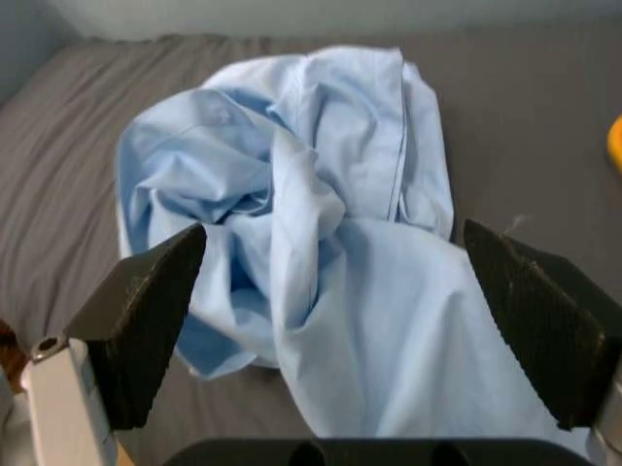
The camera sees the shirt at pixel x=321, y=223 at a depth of 7.2in.
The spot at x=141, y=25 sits 31.1in from the camera.
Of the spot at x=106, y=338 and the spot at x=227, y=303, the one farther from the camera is the spot at x=227, y=303.
